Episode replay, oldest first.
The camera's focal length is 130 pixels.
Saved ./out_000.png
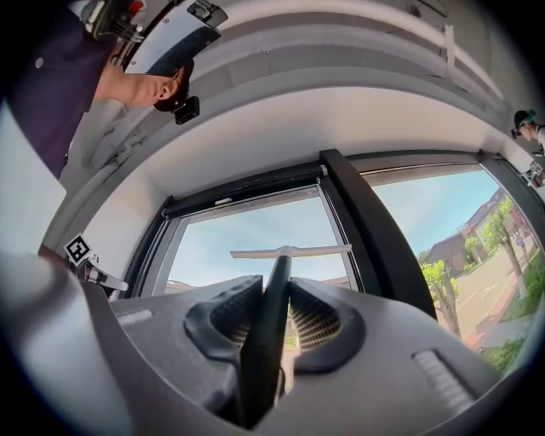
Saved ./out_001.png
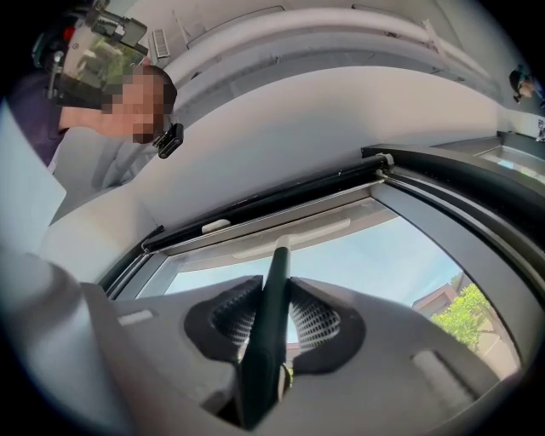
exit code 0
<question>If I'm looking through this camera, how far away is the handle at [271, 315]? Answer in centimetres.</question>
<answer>8.0</answer>
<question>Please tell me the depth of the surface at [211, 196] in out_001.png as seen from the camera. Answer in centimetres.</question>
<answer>40.4</answer>
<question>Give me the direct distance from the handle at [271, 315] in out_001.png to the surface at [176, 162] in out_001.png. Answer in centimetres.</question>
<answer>48.7</answer>
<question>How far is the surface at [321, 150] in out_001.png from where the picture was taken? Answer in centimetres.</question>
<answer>32.3</answer>
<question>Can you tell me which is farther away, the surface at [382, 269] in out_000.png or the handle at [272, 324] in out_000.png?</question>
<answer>surface at [382, 269] in out_000.png</answer>
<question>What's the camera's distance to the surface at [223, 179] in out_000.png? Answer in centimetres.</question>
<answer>59.0</answer>
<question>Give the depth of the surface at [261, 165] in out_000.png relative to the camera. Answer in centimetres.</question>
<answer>54.8</answer>
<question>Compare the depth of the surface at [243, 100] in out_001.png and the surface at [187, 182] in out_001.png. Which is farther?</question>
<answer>surface at [187, 182] in out_001.png</answer>
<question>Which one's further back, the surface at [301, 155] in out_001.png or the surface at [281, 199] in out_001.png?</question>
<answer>surface at [301, 155] in out_001.png</answer>
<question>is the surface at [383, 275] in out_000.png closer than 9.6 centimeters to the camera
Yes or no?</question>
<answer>No.</answer>
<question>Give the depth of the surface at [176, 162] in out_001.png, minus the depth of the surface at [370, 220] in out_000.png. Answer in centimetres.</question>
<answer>10.7</answer>
